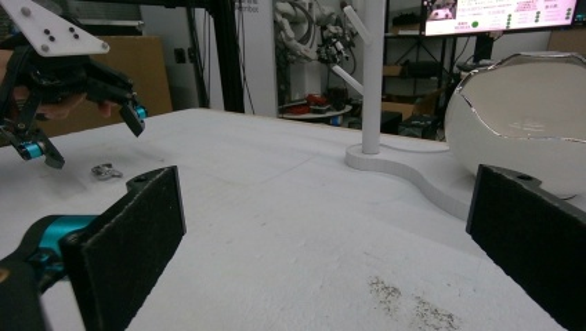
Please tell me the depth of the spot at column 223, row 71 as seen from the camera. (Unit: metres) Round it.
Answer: Depth: 1.54 metres.
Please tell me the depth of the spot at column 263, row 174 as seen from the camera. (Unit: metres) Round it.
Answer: Depth: 0.34 metres.
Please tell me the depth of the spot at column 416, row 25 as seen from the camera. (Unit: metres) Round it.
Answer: Depth: 2.80 metres.
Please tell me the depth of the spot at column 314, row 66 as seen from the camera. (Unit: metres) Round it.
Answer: Depth: 3.34 metres.
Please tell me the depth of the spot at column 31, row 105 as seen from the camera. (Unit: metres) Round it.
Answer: Depth: 0.30 metres.
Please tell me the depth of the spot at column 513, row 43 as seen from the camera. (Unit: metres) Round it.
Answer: Depth: 2.28 metres.
